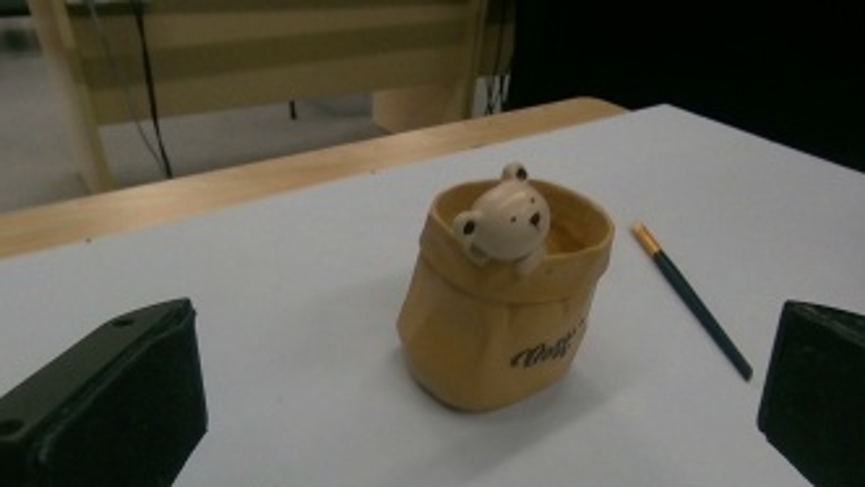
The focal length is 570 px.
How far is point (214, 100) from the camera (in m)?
1.489
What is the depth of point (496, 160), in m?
0.475
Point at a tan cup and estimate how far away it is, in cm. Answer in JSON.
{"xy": [504, 300], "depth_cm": 21.0}
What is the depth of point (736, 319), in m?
0.318
